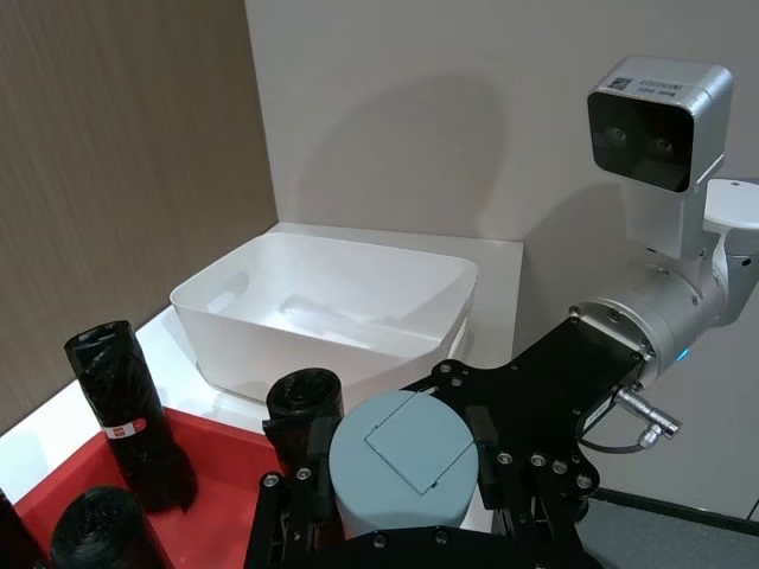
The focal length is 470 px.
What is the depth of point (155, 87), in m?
0.622
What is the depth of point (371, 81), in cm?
77.3
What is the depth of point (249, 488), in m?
0.396
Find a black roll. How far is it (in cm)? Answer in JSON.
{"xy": [107, 358], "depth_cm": 33.0}
